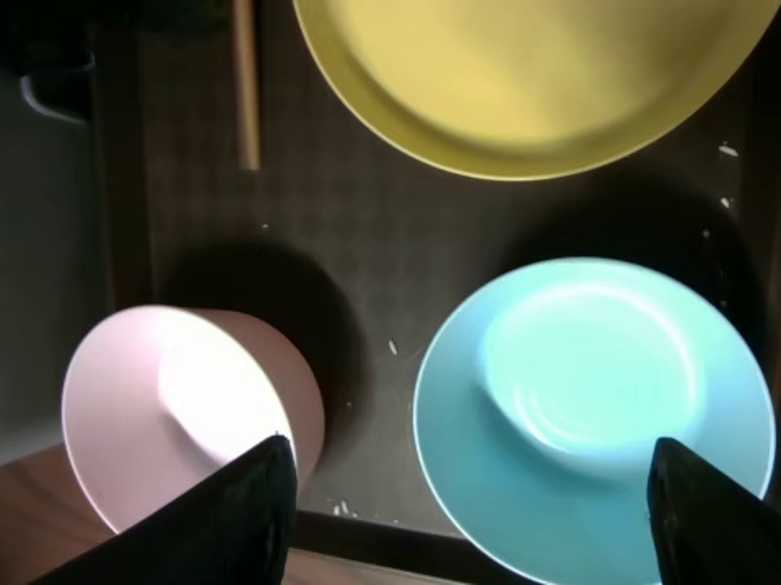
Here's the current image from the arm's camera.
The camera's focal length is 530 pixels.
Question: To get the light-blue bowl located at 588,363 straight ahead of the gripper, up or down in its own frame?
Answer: down

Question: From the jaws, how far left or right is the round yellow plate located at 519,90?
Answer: right by 2.1 cm

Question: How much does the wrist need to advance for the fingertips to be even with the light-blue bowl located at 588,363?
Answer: 11.5 cm

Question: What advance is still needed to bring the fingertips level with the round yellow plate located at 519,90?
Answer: 15.2 cm

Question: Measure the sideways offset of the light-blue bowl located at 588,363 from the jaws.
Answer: right by 5.0 cm

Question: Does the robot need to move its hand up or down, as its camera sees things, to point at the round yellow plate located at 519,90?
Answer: up

